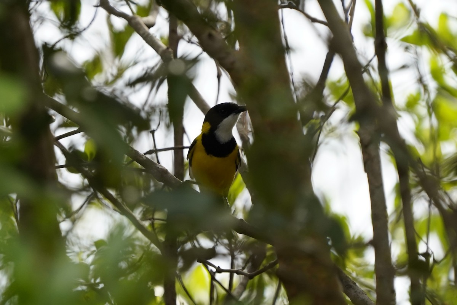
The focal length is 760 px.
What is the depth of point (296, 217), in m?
0.68
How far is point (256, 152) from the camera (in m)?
0.68
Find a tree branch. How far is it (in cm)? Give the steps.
Position in the image: (110, 197)
Opposite edges: (54, 142), (162, 249)
Span in the image = √((162 - 54)² + (249 - 142)²) = 152 px
True span ≈ 13.3 cm
Depth = focal length × true span / span in the image = 760 × 13.3 / 152 = 66.5 cm
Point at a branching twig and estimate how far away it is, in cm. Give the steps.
Position in the image: (240, 271)
Opposite edges: (198, 262), (277, 264)
Span in the image = √((277 - 198)² + (264 - 262)²) = 79 px
True span ≈ 9.4 cm
Depth = focal length × true span / span in the image = 760 × 9.4 / 79 = 90.4 cm
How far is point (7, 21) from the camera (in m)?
0.62
